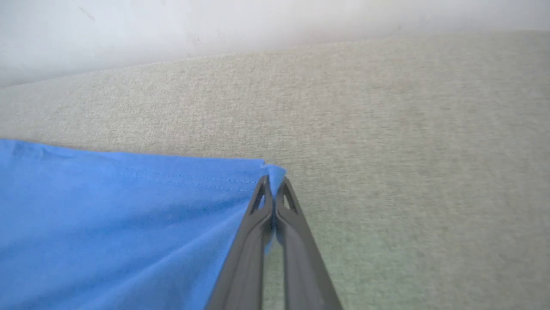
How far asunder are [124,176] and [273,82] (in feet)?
0.46

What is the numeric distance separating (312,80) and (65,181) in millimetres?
219

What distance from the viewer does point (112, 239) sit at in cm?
14.0

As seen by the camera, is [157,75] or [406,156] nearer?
[406,156]

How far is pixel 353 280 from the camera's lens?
0.12m

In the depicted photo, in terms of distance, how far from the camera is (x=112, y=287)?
4.94 inches

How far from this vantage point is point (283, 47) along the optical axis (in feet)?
0.98

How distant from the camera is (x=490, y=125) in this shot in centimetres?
14.7

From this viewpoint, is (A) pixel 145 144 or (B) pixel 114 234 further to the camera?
(A) pixel 145 144

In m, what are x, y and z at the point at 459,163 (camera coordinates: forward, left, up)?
(0.140, -0.127, -0.006)

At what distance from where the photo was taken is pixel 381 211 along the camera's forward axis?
0.444 feet

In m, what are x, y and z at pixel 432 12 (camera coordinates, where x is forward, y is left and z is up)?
(0.243, -0.191, 0.169)

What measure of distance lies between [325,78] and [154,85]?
0.525ft

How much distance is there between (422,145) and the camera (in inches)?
5.80

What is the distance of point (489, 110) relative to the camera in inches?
5.95

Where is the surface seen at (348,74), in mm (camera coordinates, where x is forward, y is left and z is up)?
(177, -64, 67)

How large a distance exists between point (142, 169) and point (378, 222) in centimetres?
17.2

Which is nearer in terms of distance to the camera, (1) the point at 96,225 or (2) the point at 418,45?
(1) the point at 96,225

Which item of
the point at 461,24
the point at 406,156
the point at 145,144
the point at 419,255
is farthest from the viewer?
the point at 461,24

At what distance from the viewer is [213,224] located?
0.452 feet

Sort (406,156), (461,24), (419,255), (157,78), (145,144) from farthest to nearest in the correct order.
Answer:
(461,24)
(157,78)
(145,144)
(406,156)
(419,255)

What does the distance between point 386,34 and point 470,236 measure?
25.8 cm

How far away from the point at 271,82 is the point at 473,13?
0.27 meters
